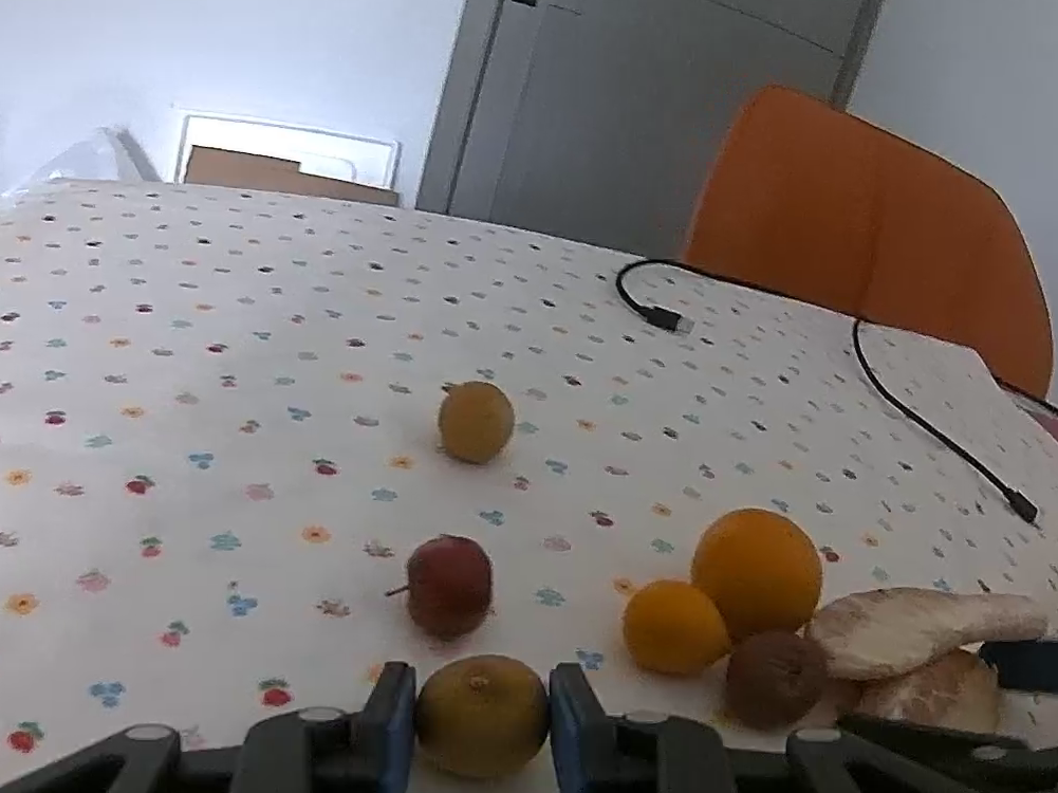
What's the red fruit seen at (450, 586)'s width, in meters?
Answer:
I'd say 0.021 meters.
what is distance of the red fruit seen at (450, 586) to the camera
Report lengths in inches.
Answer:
Its depth is about 7.2 inches.
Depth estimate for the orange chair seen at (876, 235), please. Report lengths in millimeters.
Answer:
703 millimeters or so.
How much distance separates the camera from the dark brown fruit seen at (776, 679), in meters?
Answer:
Roughly 0.180 meters from the viewpoint.
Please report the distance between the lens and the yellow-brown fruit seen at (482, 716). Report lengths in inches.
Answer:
About 5.3 inches.
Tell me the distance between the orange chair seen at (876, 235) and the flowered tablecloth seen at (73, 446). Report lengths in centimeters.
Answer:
About 75.9 centimeters apart.
